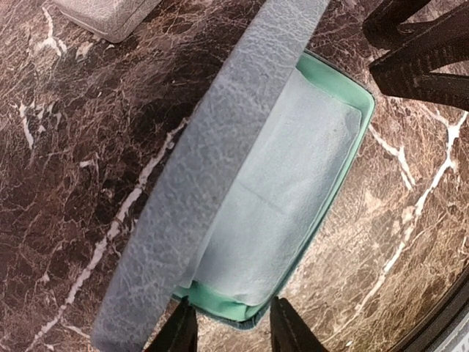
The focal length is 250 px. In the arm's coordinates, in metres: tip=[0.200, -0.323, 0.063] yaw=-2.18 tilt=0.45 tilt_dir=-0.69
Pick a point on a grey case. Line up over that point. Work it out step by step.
Grey case: at (210, 152)
Where the gripper would land: (230, 272)
Gap right in the picture ≈ -0.006 m
Gap up in the picture ≈ 0.059 m
Picture right, in the arm's axes = (cos(yaw), sin(yaw)) = (cos(-2.18), sin(-2.18)) = (-0.572, -0.820)
Picture up, in the arm's axes = (-sin(yaw), cos(yaw)) = (0.820, -0.572)
Move = gap right * picture right + gap up * picture up = -0.006 * (-0.572, -0.820) + 0.059 * (0.820, -0.572) = (0.052, -0.029) m
Target = tip + move = (0.200, -0.323) + (0.052, -0.029) = (0.252, -0.352) m
Length of the move = sqrt(0.052^2 + (-0.029)^2) = 0.060 m
Already lined up (within 0.02 m)? 0.060 >= 0.02, so no
